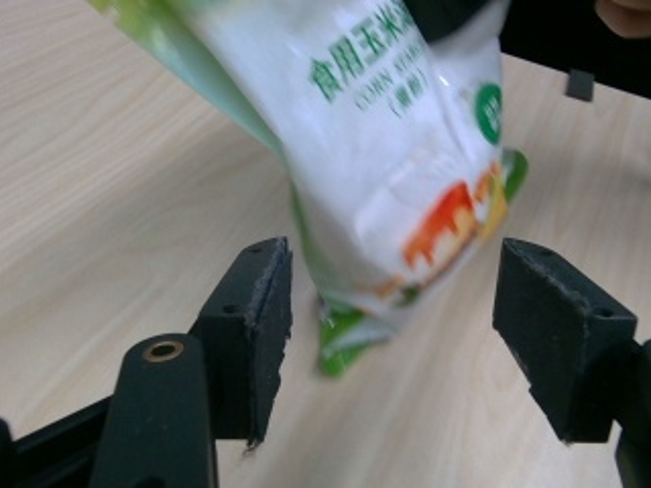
what is distance between the spot at pixel (x=521, y=70) and the spot at pixel (x=397, y=78)
I need it in millimetres.

277mm.

How far into the scene is the spot at pixel (x=190, y=66), counting from the camera in millimetres?

118mm.

Seen from the camera, which is farther off, the spot at pixel (x=546, y=92) or the bag at (x=393, y=151)?

The spot at pixel (x=546, y=92).

How far does the camera sit from the spot at pixel (x=133, y=336) in millimetres?

192mm.

the depth at the spot at pixel (x=397, y=78) in millimetres?

141mm.

What's the depth to the spot at pixel (x=422, y=127) in millimetres?

149mm.

Now determine: the spot at pixel (x=521, y=70) or the spot at pixel (x=511, y=308), which is farther from the camera?

The spot at pixel (x=521, y=70).

Calculate the distance from the bag at (x=393, y=151) to the spot at pixel (x=546, y=92). I need it in millimetres.

263mm.

